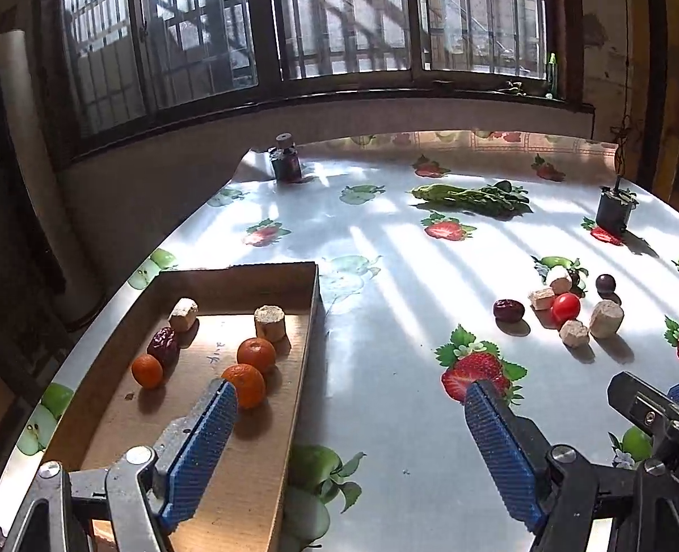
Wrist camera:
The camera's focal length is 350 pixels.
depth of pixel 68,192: 59.3 inches
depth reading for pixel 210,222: 22.2 inches
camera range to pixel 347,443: 9.0 inches
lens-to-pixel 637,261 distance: 14.0 inches
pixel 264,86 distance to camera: 53.0 inches
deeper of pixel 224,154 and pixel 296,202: Pixel 224,154
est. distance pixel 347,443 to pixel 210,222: 17.9 inches
